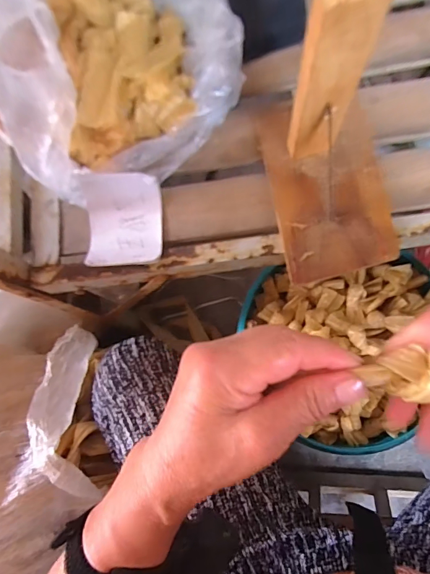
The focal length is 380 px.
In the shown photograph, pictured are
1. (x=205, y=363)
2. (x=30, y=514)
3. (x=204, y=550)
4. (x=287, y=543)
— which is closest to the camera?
(x=205, y=363)

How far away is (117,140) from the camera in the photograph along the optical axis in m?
0.401

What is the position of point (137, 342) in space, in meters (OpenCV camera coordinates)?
(-0.083, 0.063, 0.419)

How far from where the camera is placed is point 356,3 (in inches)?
8.79

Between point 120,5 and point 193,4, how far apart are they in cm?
9.5

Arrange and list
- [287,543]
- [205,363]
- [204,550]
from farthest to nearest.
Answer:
[287,543] → [204,550] → [205,363]

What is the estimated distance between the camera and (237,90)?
0.407 meters

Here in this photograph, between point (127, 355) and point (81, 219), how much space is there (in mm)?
154

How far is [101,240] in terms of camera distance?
0.414 m

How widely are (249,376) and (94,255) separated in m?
0.279

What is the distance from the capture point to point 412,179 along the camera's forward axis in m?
0.365

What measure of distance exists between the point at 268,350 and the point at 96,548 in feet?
0.472

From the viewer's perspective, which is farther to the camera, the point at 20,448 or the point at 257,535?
the point at 20,448

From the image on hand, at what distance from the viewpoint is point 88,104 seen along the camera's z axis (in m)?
0.398

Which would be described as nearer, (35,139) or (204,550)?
(204,550)

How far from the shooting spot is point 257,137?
16.09 inches

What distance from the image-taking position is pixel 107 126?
39.5 cm

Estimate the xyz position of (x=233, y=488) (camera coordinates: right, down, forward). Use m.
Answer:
(0.019, 0.201, 0.357)

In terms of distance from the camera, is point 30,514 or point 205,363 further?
point 30,514

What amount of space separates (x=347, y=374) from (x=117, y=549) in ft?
0.498

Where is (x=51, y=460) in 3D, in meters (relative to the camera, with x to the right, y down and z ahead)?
(-0.161, 0.174, 0.372)

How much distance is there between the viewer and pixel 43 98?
0.379m

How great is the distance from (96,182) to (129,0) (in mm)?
204
